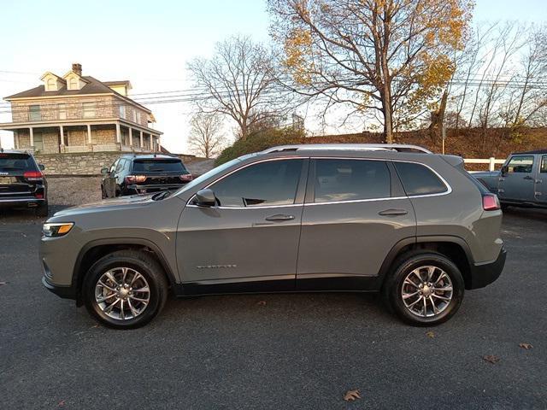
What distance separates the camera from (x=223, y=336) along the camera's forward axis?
3.57m

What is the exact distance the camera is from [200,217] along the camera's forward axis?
365cm

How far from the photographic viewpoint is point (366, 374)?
297 cm

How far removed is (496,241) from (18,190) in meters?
10.2

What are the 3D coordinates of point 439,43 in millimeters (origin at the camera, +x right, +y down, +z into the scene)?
(8018, -7770, 18797)

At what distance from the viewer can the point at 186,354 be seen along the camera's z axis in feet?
10.7

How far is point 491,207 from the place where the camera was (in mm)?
3887

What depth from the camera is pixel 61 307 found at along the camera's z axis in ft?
14.0

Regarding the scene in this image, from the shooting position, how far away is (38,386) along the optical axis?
9.26 feet

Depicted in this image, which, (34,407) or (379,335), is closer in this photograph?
(34,407)

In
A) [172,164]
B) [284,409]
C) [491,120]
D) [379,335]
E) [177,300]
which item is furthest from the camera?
[491,120]

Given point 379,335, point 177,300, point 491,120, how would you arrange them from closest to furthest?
point 379,335
point 177,300
point 491,120

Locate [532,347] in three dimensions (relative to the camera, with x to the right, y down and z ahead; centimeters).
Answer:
(225, 124, 339)

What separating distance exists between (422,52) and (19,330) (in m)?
20.1

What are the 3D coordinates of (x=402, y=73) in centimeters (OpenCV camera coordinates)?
(654, -671, 1981)

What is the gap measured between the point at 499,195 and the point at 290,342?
1019 cm

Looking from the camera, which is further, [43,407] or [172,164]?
[172,164]

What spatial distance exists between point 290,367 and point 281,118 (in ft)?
73.6

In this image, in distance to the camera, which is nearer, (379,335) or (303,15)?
(379,335)

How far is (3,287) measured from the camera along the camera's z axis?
4996 mm

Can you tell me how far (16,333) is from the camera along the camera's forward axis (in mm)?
3664

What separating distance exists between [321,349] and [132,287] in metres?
1.86

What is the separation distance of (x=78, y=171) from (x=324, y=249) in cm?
2578
